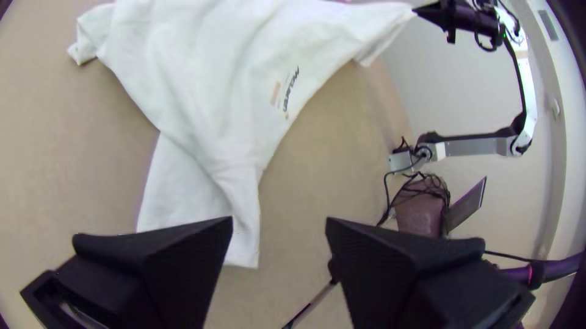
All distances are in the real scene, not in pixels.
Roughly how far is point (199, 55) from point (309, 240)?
0.995ft

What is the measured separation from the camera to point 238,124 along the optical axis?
24.8 cm

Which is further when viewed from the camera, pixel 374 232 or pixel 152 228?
pixel 152 228

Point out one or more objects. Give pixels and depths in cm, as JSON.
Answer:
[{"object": "t-shirt", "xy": [202, 91], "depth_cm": 22.4}]

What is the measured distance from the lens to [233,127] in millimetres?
243

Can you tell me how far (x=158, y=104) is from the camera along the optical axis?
0.20 m

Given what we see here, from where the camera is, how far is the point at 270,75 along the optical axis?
0.923 ft

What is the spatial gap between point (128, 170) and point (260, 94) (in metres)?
0.19

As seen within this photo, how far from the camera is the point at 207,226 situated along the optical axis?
0.259 feet

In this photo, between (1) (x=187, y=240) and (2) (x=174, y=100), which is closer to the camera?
(1) (x=187, y=240)

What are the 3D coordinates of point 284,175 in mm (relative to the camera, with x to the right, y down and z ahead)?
(8, 10, 292)

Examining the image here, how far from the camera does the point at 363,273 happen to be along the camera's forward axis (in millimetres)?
67

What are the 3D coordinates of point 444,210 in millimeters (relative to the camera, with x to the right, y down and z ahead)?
(755, 191, 721)

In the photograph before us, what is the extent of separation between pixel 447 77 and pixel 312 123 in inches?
36.75

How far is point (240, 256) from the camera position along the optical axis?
22.7cm

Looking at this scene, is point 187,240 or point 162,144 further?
point 162,144

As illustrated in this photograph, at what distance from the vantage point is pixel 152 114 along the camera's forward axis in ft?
0.64

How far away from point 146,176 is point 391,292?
0.727ft
